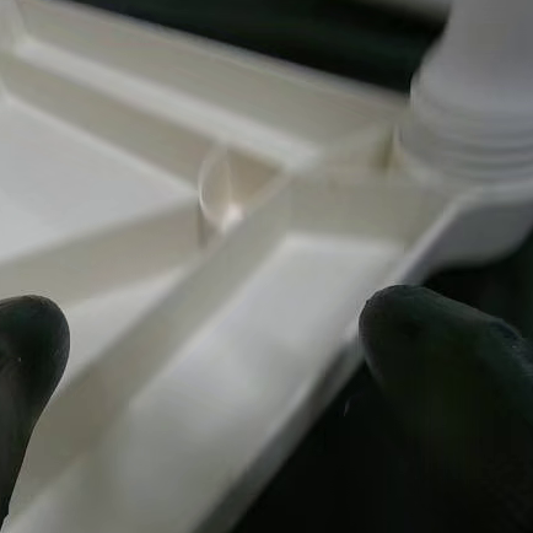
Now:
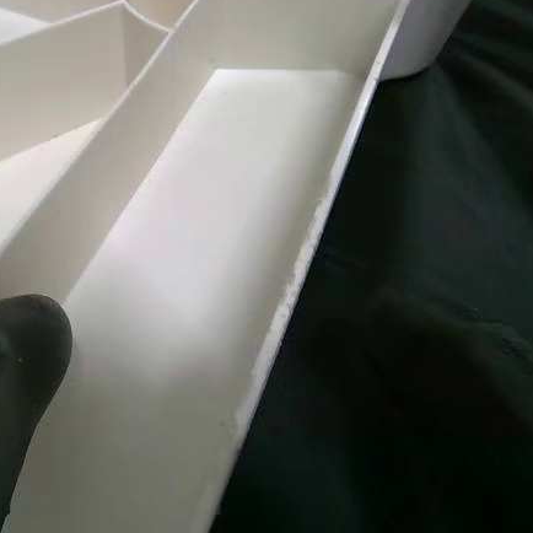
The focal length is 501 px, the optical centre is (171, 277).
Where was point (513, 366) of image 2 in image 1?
on the gripper
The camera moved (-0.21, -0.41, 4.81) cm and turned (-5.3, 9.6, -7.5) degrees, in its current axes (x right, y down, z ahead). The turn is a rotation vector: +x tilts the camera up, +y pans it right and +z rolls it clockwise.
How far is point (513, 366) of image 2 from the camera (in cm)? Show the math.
Same point in image 1: it moves with the camera, so can't triangulate
Depth ≈ 8.7 cm
